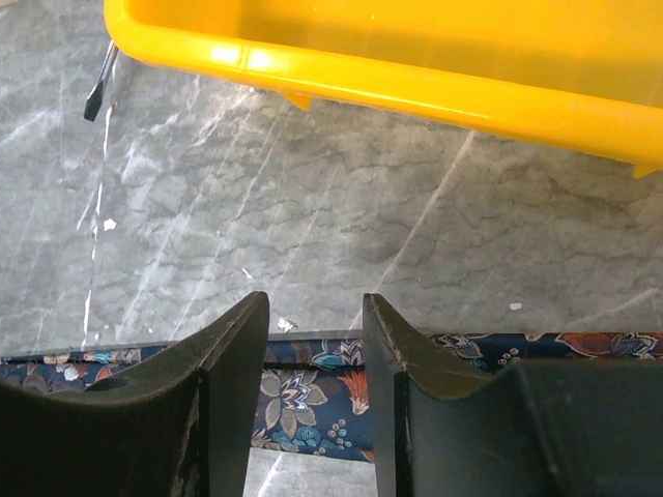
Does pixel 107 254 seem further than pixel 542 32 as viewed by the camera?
Yes

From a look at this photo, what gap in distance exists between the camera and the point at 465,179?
0.583 feet

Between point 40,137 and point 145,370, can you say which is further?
point 40,137

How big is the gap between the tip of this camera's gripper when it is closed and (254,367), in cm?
3.4

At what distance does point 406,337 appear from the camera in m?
0.101

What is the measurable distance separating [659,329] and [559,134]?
0.095 meters

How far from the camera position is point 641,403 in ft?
0.105

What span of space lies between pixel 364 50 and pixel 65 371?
0.215m

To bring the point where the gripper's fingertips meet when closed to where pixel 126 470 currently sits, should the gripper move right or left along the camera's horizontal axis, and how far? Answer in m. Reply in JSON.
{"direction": "left", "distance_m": 0.020}

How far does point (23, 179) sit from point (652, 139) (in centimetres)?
29.6

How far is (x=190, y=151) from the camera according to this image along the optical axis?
0.219 metres

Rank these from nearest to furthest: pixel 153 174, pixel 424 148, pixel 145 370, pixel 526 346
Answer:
pixel 145 370
pixel 526 346
pixel 424 148
pixel 153 174

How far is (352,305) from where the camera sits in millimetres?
194

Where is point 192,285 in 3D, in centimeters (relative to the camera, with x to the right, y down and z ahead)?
(-6.8, 1.8, 22.1)

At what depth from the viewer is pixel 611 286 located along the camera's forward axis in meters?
0.162

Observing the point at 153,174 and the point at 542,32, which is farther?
the point at 153,174

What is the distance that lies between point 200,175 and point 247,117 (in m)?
0.036

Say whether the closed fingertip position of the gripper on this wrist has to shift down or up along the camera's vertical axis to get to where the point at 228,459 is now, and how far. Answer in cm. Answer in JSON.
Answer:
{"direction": "down", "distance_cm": 2.6}

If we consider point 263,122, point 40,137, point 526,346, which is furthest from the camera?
point 40,137

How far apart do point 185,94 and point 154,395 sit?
189mm

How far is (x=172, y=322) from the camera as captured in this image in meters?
0.225

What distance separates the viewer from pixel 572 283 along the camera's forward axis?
16.6 centimetres

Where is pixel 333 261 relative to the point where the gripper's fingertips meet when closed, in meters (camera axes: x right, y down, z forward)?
(0.006, -0.012, 0.047)

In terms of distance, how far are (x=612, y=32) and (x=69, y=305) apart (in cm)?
28.3

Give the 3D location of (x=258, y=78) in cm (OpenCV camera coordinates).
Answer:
(-2.2, -5.2, 13.8)

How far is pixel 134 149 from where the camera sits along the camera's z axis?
23.1 centimetres

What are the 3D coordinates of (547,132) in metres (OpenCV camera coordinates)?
(0.054, -0.029, 0.111)
